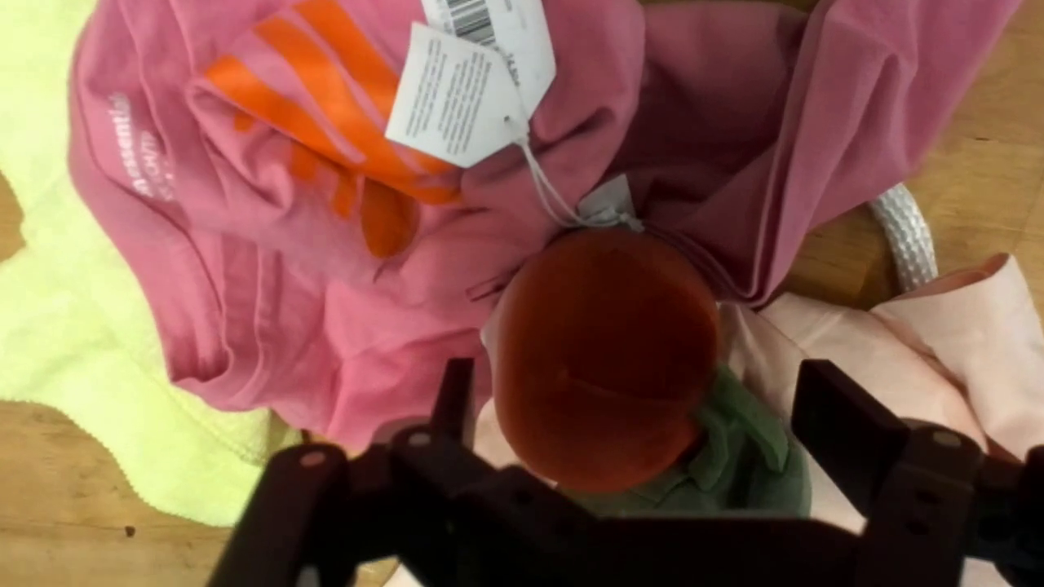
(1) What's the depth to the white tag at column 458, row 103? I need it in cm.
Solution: 16.7
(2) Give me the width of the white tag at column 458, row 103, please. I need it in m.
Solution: 0.038
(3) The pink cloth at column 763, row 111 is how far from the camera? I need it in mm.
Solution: 204
